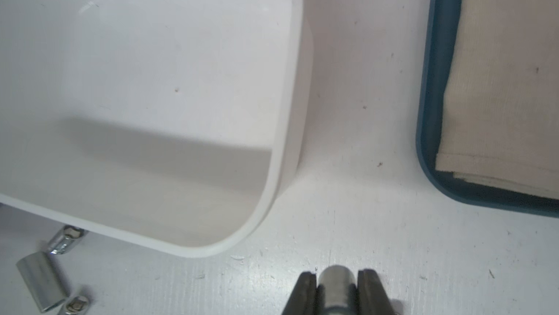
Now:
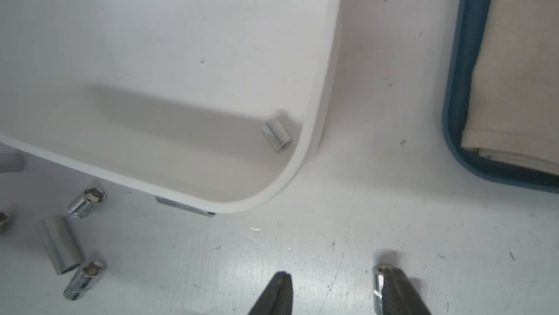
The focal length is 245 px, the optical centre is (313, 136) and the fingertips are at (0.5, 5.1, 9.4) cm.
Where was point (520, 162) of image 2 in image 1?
[493, 183]
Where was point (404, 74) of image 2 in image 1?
[378, 95]
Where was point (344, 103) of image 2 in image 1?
[320, 124]
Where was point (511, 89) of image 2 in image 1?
[482, 112]
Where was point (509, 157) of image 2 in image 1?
[482, 179]
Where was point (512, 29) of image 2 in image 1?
[480, 50]
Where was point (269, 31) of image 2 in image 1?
[239, 56]
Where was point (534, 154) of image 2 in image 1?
[506, 177]
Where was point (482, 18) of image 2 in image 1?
[451, 38]
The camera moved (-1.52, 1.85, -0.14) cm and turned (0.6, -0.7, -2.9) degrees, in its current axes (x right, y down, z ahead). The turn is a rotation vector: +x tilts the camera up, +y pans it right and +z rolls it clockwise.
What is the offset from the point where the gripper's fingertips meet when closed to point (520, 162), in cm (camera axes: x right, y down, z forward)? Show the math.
Match in image 1: (493, 183)
Lens distortion: small
With the camera's turn undone = (493, 183) rotated by (-0.6, 0.7, 2.9) degrees = (495, 195)
Shift in y = 195 - 162 = 33 px
Pixels from centre = 195 - 136 = 59 px
Depth = (focal length * move down - pixels from centre * move ahead) / shift = (245 * 1.85 - 59 * (-0.14)) / 33 = (453.25 - (-8.26)) / 33 = 461.51 / 33 = 14.0 cm
Right of the camera = (x - centre x) * depth / focal length = (520 - 313) * 14.0 / 245 = 11.8 cm
Down from the camera = (y - centre y) * depth / focal length = (162 - 136) * 14.0 / 245 = 1.5 cm
From the fingertips = (right, down, depth) - fingertips = (11.8, 1.5, 14.0) - (0.5, 5.1, 9.4) = (11.3, -3.6, 4.6) cm
If I closed now, would that point be between the fingertips? no
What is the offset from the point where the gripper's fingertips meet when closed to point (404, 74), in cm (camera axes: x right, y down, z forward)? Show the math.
Match in image 1: (378, 95)
Lens distortion: small
With the camera's turn undone = (378, 95) rotated by (-0.6, 0.7, 2.9) degrees = (383, 101)
Shift in y = 101 - 74 = 27 px
Pixels from centre = 101 - 136 = -35 px
Depth = (focal length * move down - pixels from centre * move ahead) / shift = (245 * 1.85 - (-35) * (-0.14)) / 27 = (453.25 - 4.9) / 27 = 448.35 / 27 = 16.6 cm
Right of the camera: about 6.2 cm
Down from the camera: about -3.9 cm
From the fingertips = (right, down, depth) - fingertips = (6.2, -3.9, 16.6) - (0.5, 5.1, 9.4) = (5.7, -9.0, 7.2) cm
If I closed now, would that point be between the fingertips? no
